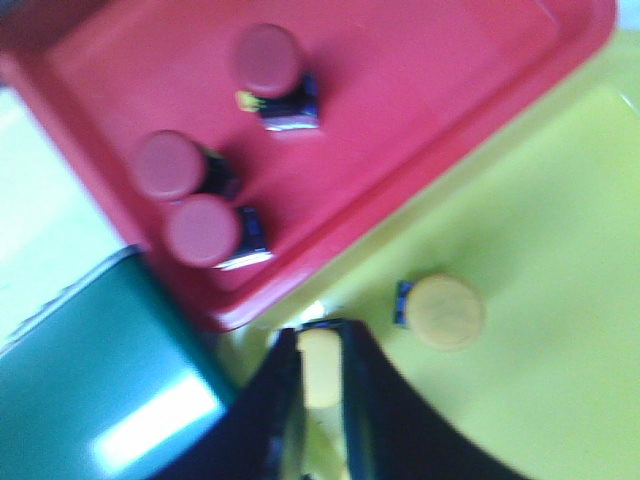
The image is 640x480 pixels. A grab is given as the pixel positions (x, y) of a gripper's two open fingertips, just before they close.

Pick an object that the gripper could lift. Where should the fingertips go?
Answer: [[414, 356], [458, 258]]

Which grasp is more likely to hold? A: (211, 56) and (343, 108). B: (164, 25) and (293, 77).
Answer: A

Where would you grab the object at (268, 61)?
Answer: [[230, 102], [323, 59]]

